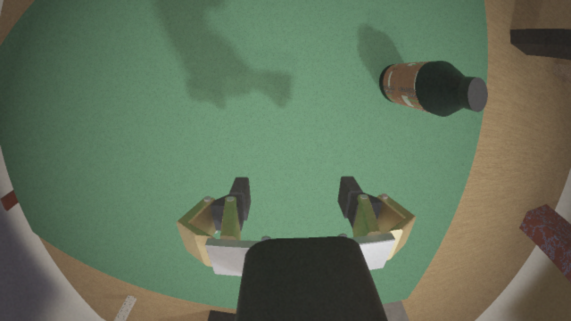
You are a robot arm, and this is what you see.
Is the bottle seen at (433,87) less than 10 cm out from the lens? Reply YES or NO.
NO
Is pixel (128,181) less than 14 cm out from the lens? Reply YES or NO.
NO
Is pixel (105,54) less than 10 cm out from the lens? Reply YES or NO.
NO
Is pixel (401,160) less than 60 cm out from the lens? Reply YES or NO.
YES
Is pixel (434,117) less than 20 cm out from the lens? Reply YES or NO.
NO
